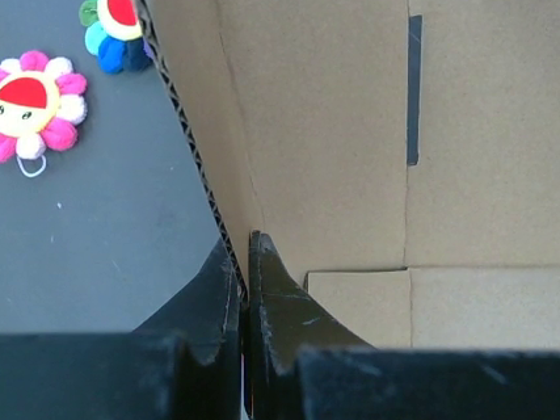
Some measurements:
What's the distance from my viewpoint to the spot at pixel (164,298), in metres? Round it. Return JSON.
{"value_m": 0.26}

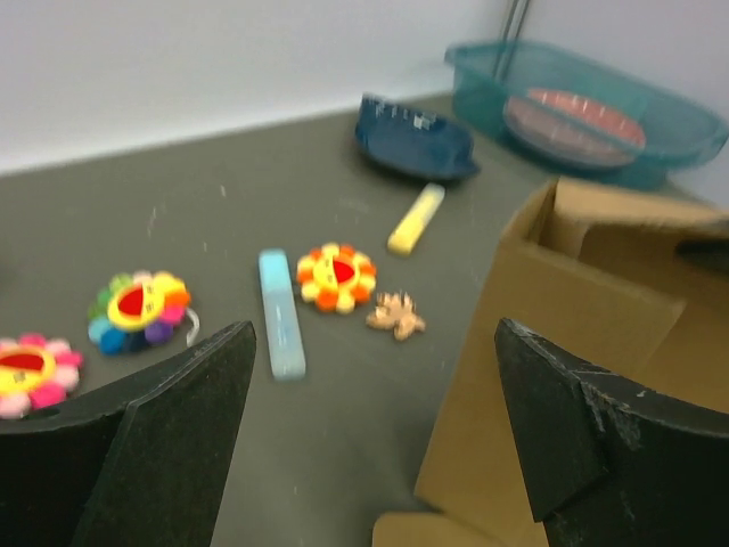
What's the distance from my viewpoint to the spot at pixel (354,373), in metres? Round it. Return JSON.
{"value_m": 0.32}

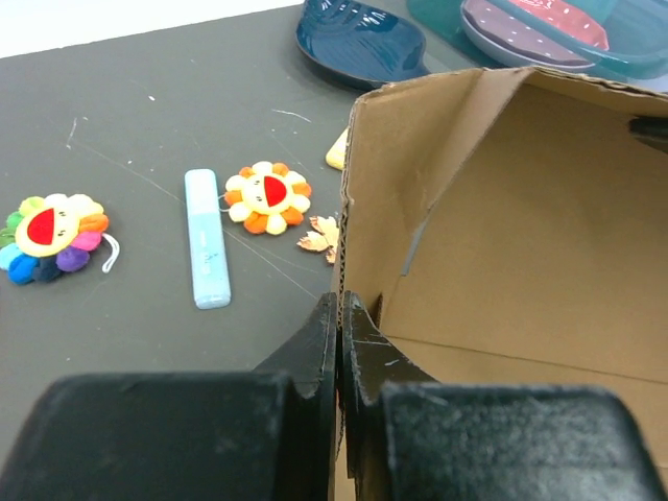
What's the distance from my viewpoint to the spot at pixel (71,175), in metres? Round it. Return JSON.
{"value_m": 0.32}

